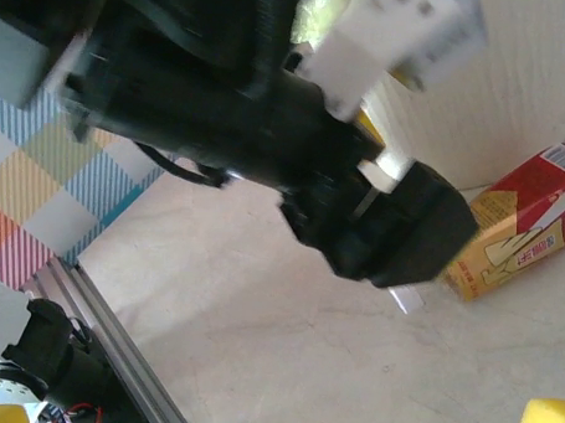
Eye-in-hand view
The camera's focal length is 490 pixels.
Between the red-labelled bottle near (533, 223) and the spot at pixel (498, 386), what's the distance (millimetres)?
124 mm

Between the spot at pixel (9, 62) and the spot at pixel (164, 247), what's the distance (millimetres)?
510 mm

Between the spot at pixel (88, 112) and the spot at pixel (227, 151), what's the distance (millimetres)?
57 mm

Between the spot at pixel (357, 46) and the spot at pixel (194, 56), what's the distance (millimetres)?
84 mm

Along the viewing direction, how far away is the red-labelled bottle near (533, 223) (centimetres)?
36.9 cm

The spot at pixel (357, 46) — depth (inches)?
9.0 in

